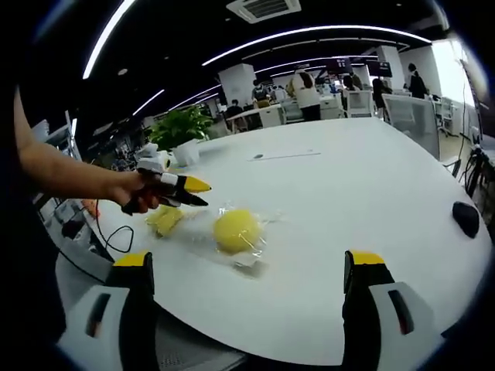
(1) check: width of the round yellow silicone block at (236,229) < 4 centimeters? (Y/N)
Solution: N
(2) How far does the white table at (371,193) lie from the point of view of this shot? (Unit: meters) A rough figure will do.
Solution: 0.28 meters
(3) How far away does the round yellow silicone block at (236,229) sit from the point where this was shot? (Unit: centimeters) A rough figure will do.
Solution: 27 centimeters
